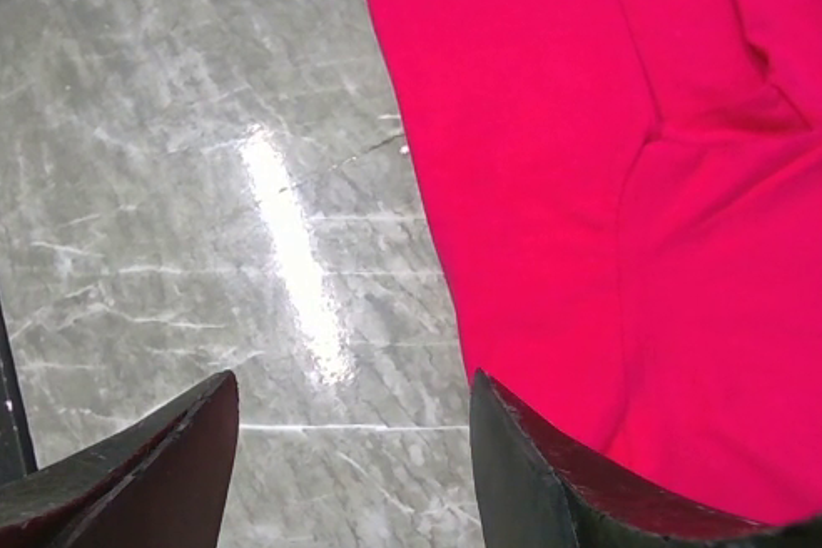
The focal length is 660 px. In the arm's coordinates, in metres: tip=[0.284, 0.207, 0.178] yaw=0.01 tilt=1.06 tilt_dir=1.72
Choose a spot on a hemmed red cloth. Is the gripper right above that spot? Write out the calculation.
Hemmed red cloth: at (649, 96)
Spot straight below the gripper: (456, 407)
Error right in the picture ≈ 0.093 m
Error up in the picture ≈ 0.141 m
Picture right, in the arm's axes = (cos(yaw), sin(yaw)) = (cos(0.01), sin(0.01)) = (1.000, 0.010)
Picture up, in the arm's axes = (-sin(yaw), cos(yaw)) = (-0.010, 1.000)
Move = error right * picture right + error up * picture up = 0.093 * (1.000, 0.010) + 0.141 * (-0.010, 1.000) = (0.092, 0.142) m
New position = tip + move = (0.284, 0.207) + (0.092, 0.142) = (0.376, 0.349) m
Distance to move = sqrt(0.092^2 + 0.142^2) = 0.169 m
Lined up (within 0.02 m)? 0.169 >= 0.02, so no
